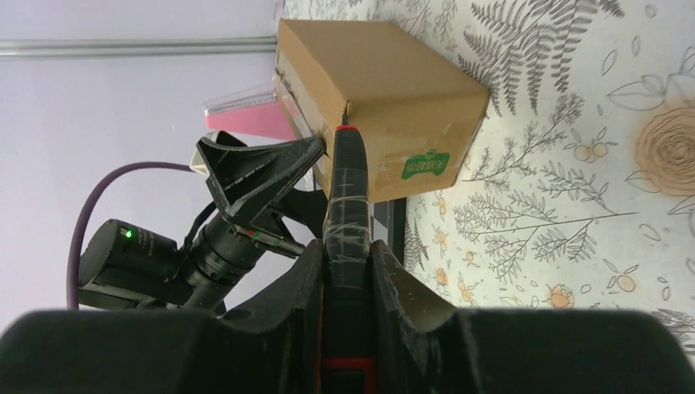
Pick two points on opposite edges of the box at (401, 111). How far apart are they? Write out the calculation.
True size: about 14.3 cm
Endpoints: (301, 110), (483, 113)
Apparent size = sqrt((483 - 301)^2 + (113 - 110)^2) = 182 px
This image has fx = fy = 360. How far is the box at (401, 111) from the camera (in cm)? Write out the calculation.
Distance = focal length * true size / apparent size = 360 * 14.3 / 182 = 28.3 cm
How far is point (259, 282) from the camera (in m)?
0.894
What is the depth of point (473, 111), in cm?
26.4
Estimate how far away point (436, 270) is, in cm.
37.7
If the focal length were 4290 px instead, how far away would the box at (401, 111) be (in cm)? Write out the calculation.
Distance = focal length * true size / apparent size = 4290 * 14.3 / 182 = 337.1 cm
